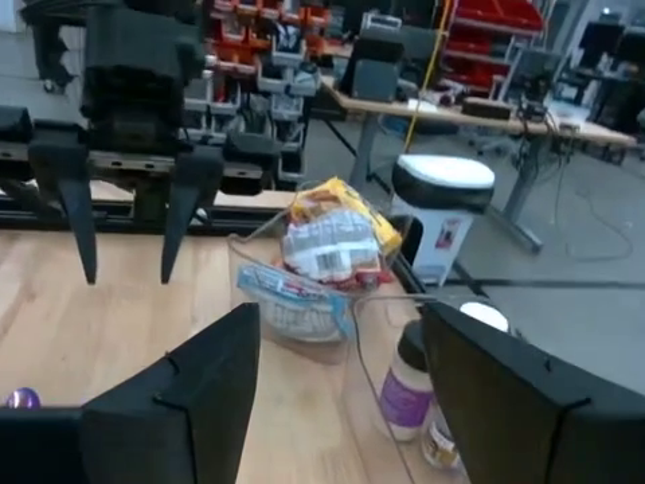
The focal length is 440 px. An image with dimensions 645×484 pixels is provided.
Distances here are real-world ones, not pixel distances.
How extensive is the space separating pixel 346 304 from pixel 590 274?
2774mm

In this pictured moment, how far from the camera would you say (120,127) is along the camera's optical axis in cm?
25.3

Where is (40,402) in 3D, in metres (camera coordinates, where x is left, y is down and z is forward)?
(0.254, 0.145, 0.373)

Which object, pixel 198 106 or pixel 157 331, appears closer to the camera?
pixel 157 331

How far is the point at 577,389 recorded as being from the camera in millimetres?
65

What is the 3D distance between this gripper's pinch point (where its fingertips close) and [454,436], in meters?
0.04

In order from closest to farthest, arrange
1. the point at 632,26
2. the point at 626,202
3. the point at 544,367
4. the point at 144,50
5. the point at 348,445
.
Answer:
1. the point at 544,367
2. the point at 144,50
3. the point at 348,445
4. the point at 626,202
5. the point at 632,26

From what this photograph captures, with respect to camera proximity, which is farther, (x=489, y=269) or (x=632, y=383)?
(x=489, y=269)

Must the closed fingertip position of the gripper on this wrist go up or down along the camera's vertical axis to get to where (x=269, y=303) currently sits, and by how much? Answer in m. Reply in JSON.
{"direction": "down", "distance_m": 0.047}

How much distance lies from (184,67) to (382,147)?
3.59 meters

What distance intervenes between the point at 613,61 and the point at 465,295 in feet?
14.25

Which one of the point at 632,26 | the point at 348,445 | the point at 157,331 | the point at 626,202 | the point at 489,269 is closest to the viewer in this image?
the point at 348,445

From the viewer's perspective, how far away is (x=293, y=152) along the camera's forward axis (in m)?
2.31

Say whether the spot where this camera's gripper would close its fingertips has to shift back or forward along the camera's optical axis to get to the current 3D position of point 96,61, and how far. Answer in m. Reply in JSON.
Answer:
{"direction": "forward", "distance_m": 0.108}

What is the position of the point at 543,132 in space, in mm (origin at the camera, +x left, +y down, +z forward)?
(-1228, -611, 2485)

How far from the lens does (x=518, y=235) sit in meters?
3.00

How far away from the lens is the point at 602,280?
268.6 cm

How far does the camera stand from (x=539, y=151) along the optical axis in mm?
2811

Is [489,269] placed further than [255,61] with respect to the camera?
Yes

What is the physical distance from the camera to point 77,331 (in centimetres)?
45.5

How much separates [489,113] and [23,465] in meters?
2.71

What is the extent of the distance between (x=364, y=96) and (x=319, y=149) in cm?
143.4

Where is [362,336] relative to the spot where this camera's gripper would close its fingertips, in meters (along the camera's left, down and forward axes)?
(-0.044, 0.097, 0.427)

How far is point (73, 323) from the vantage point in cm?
46.3

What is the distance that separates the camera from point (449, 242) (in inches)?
83.85

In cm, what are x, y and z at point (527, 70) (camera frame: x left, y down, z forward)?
(-154.1, -129.3, 335.6)

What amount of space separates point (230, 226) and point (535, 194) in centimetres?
375.7
